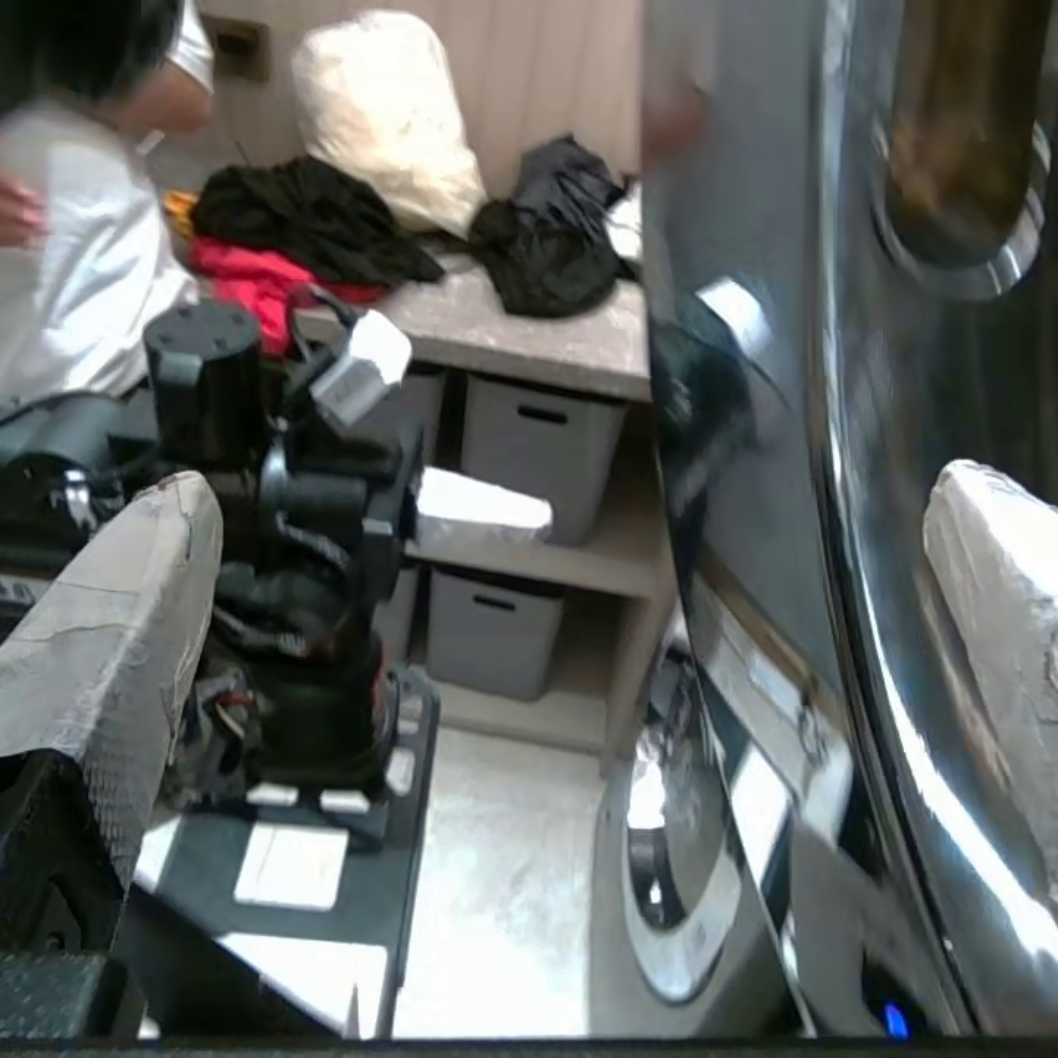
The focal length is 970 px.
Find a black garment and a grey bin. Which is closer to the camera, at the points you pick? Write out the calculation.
Black garment: at (294, 207), depth ≈ 127.7 cm
Grey bin: at (542, 431), depth ≈ 145.2 cm
Depths: 127.7 < 145.2
Closer: black garment
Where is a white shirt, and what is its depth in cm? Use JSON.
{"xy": [13, 325], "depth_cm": 100.8}
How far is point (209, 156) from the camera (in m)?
1.616
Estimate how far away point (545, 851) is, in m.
1.741
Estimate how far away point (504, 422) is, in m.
1.447
